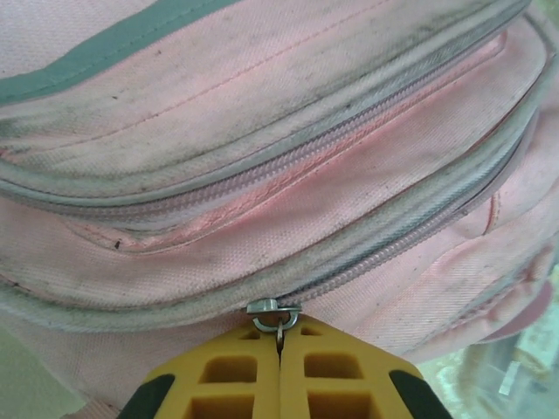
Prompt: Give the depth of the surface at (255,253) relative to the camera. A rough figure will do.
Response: ~8 cm.

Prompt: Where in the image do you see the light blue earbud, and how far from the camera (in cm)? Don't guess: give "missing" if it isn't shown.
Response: missing

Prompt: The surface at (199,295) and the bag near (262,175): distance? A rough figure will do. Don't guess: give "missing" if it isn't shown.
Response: ~3 cm.

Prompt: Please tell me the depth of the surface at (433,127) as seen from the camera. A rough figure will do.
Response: ~10 cm.

